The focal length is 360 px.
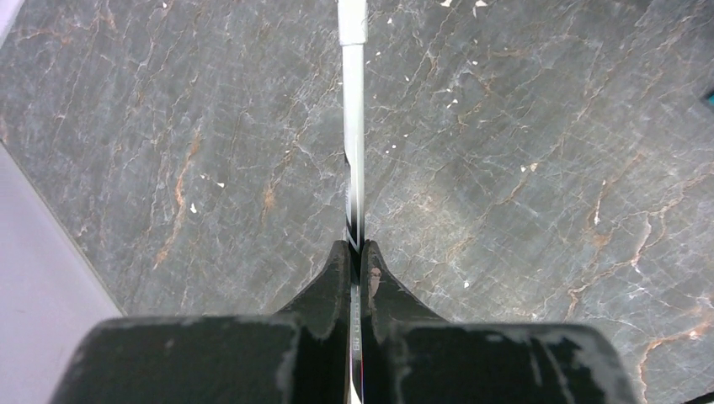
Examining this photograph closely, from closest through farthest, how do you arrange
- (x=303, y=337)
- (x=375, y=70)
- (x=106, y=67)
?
(x=303, y=337)
(x=375, y=70)
(x=106, y=67)

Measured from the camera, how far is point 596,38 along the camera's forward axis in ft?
0.825

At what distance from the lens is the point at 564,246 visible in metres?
0.280

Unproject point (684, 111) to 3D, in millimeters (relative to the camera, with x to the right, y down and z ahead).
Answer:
(216, -62, 243)

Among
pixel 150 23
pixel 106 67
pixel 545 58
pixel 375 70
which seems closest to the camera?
pixel 545 58

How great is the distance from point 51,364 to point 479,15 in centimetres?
59.0

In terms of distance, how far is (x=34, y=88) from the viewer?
1.431 ft

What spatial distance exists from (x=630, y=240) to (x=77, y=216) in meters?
0.584

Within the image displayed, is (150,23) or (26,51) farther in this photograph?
(26,51)

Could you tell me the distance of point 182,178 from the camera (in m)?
0.387

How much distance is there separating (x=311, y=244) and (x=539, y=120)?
0.223 metres

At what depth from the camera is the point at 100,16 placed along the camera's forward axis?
0.386m

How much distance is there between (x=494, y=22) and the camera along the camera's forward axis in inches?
10.61

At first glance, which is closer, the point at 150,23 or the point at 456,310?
the point at 456,310

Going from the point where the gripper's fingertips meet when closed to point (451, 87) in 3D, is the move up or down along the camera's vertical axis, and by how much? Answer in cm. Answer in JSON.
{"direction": "up", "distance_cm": 11.0}

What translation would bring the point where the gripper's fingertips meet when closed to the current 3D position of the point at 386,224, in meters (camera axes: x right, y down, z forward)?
(0.023, 0.000, 0.174)

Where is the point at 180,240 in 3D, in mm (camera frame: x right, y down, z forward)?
(-202, 41, 403)

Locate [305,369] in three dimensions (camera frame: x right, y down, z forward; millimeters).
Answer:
(-6, 17, 37)

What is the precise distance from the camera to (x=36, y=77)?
0.432 m

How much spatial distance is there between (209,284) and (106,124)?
216mm

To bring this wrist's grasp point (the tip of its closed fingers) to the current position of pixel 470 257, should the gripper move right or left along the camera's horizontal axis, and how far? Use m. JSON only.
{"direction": "right", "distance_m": 0.092}

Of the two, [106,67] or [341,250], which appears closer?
[341,250]

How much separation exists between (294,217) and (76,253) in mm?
327

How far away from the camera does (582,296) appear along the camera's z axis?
0.925 ft

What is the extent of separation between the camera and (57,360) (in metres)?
0.438

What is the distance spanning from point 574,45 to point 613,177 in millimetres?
98

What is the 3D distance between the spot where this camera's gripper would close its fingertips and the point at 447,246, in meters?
0.177
